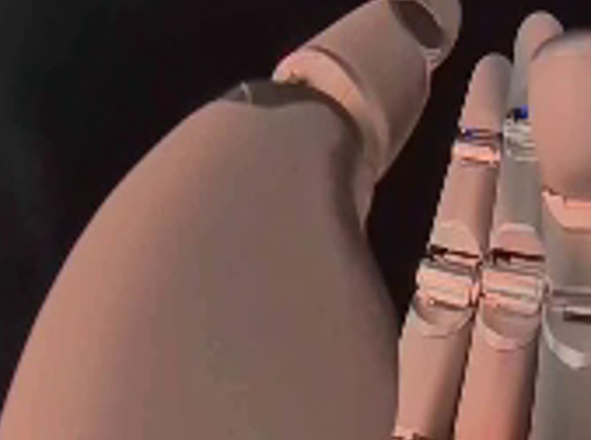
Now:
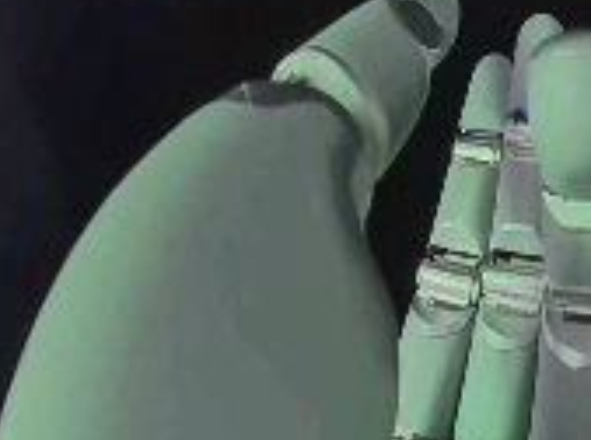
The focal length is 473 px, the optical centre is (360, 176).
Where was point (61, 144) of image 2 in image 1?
[49, 170]
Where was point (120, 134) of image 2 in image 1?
[109, 162]
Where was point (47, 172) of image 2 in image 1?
[35, 198]
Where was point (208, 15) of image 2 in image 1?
[199, 44]
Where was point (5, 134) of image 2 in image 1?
out of view
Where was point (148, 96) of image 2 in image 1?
[138, 124]
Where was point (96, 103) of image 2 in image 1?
[85, 129]
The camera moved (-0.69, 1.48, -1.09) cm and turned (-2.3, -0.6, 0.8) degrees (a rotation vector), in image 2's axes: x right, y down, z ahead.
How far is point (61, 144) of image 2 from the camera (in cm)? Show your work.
In image 1: (49, 170)
Lens distortion: too large to triangulate
Estimated depth ≈ 73.3 cm
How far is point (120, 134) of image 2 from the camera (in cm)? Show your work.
In image 1: (109, 162)
Lens distortion: too large to triangulate
Estimated depth ≈ 71.8 cm
